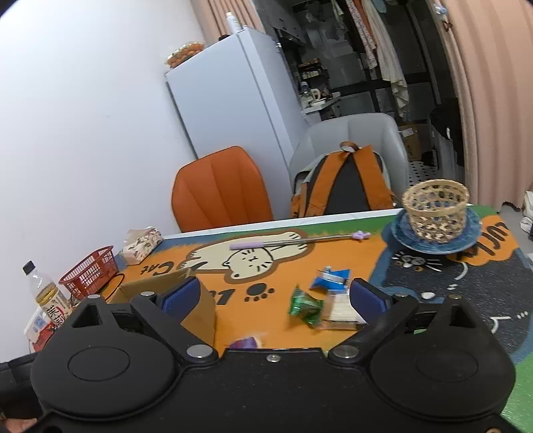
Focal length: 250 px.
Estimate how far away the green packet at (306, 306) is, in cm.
32.0
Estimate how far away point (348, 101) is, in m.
2.830
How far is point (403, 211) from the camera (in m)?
0.421
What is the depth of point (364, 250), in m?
0.414
